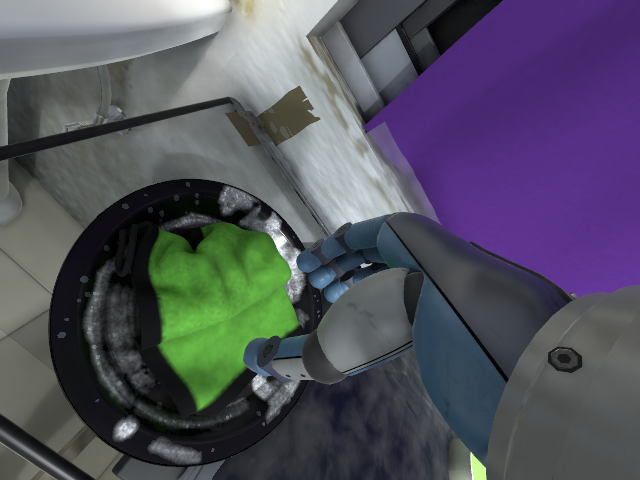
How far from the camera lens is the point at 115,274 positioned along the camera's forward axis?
20.0cm

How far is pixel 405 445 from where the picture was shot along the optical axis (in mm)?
396

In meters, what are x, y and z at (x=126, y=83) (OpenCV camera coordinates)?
(-0.314, -0.254, 0.437)

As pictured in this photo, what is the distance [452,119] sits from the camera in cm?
29.6

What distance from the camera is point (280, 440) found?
0.258 metres

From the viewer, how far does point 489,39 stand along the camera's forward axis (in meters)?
0.244

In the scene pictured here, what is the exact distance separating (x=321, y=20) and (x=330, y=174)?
169mm

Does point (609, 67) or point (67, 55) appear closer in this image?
point (67, 55)

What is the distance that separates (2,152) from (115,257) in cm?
9.4

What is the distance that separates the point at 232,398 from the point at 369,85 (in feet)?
1.194

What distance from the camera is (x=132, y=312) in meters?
0.201

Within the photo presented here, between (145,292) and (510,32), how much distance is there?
0.364 metres

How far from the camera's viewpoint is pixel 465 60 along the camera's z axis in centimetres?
25.8

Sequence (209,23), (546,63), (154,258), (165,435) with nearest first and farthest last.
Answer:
(165,435)
(154,258)
(546,63)
(209,23)

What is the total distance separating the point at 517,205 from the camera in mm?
309

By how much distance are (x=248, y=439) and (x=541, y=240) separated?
37.2cm

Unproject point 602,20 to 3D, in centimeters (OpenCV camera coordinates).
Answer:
(22.7, -17.7, 21.7)

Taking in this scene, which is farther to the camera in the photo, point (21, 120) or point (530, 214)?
point (21, 120)

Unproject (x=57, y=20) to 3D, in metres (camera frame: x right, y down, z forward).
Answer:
(-0.164, -0.137, 0.168)

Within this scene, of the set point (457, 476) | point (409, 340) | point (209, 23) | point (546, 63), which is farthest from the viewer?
point (457, 476)

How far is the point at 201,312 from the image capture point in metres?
0.194

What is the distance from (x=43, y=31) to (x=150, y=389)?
0.788ft

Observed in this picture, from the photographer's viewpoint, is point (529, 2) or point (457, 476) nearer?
point (529, 2)
